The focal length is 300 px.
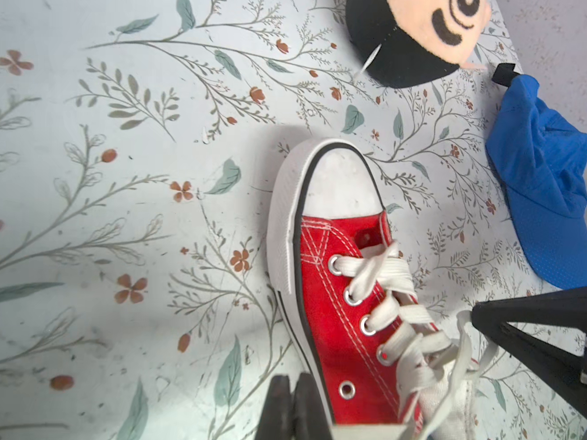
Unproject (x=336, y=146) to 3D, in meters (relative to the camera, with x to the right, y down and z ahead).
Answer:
(0.025, -0.041, 0.177)

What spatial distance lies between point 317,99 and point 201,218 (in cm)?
13.3

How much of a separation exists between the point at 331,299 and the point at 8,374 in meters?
0.130

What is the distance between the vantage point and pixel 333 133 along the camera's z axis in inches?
9.30

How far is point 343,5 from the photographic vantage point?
0.948 ft

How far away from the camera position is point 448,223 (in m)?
0.285

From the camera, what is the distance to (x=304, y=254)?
0.508 ft

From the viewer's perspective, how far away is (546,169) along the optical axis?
33.5cm

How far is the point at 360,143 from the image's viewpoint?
0.250 metres

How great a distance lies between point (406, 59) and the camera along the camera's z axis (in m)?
0.248

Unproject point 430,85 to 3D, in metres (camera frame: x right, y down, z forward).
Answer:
(0.157, -0.144, 0.338)

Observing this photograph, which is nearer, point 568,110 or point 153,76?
point 153,76

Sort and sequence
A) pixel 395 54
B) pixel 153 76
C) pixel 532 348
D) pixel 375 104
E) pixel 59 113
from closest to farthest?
pixel 59 113, pixel 153 76, pixel 532 348, pixel 395 54, pixel 375 104

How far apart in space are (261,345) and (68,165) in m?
0.124

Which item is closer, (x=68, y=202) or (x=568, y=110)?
(x=68, y=202)

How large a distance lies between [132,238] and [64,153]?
0.154 feet

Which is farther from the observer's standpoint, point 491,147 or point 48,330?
point 491,147

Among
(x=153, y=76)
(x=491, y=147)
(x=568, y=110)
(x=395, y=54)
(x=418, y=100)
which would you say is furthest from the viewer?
(x=568, y=110)

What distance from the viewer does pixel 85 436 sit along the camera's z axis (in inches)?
4.72

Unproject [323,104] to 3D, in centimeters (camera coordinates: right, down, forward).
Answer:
(2.3, -8.6, 23.8)

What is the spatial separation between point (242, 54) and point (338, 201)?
0.119 m

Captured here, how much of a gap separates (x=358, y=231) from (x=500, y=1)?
680 mm

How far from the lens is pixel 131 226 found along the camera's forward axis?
0.146m
